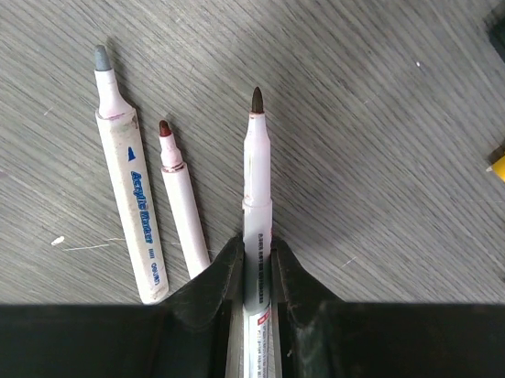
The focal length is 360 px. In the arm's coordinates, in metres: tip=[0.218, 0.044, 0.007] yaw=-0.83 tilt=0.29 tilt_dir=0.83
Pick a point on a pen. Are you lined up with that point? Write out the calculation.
Pen: at (256, 145)
Where the gripper would land: (257, 246)
Gap right in the image: about 0.001 m
Gap up in the image: about 0.053 m
Image right, in the arm's axes = (cos(yaw), sin(yaw)) = (cos(-0.83), sin(-0.83)) = (0.675, -0.738)
Image up, in the arm's axes = (-sin(yaw), cos(yaw)) = (0.738, 0.675)
Move = gap right * image right + gap up * image up = 0.001 * (0.675, -0.738) + 0.053 * (0.738, 0.675) = (0.040, 0.035) m
Goal = tip + move = (0.218, 0.044) + (0.040, 0.035) = (0.258, 0.079) m
Distance to move = sqrt(0.040^2 + 0.035^2) = 0.053 m
Lined up (within 0.02 m)? 0.053 >= 0.02, so no
